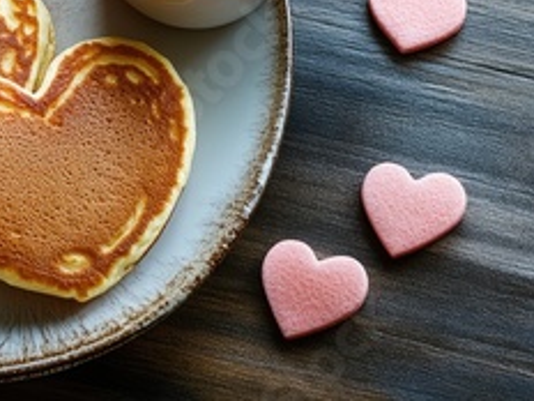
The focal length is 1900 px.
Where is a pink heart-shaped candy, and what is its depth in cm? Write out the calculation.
Location: (410, 208)
Opposite edges: (362, 201), (463, 210)
Apparent span = sqrt((463 - 362)**2 + (210 - 201)**2) = 101 px
Real span ~ 4.3 cm
Depth = focal length * real span / apparent span = 1900 * 4.3 / 101 = 80.9 cm
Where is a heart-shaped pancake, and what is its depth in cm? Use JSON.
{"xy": [56, 167], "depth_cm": 75.2}
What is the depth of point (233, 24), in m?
0.78
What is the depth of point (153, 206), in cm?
75.1
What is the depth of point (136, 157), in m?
0.76
